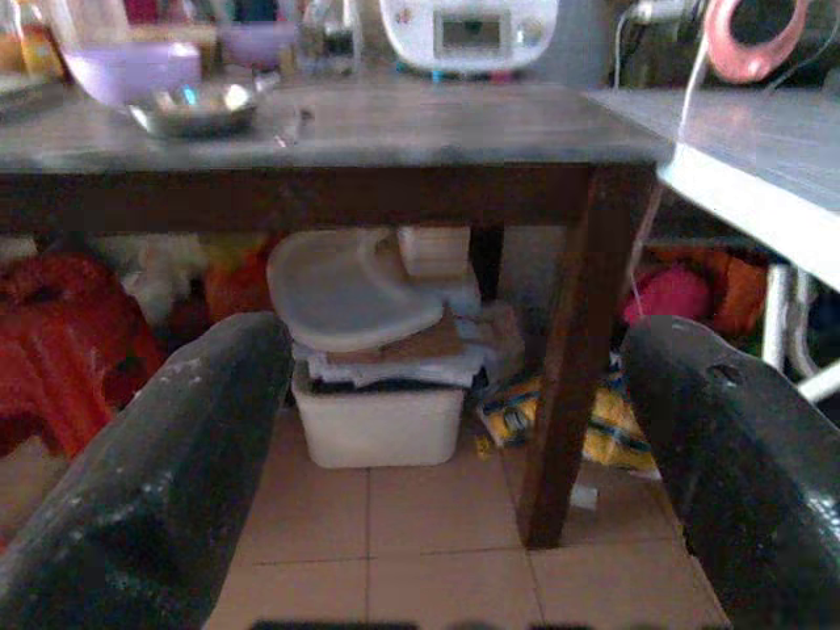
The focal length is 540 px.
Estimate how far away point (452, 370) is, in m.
1.01
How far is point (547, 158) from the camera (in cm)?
54.3
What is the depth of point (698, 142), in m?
0.55
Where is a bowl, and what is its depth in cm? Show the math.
Pixel: (252, 45)
Edge pixels: (222, 45), (292, 45)
Size in the image = 292 - 222 = 70 px
Actual size ≈ 11.3 cm
Depth = focal length × actual size / size in the image = 540 × 11.3 / 70 = 87.2 cm
